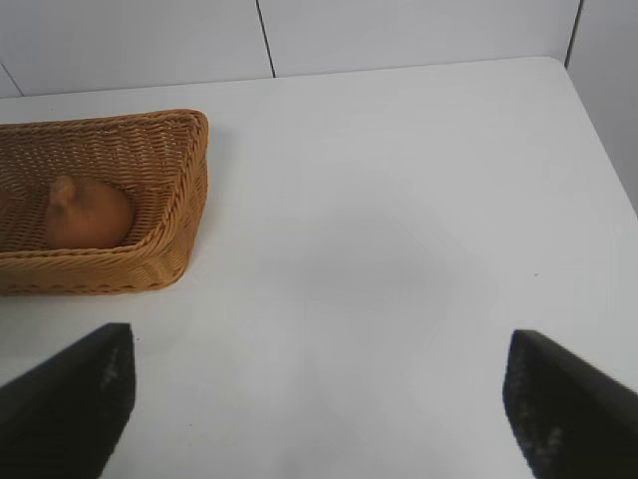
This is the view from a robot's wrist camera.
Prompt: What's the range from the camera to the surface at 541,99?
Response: 580 millimetres

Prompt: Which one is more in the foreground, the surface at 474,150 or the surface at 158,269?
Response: the surface at 158,269

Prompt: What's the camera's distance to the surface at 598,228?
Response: 451 millimetres

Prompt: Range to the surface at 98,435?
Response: 104 millimetres

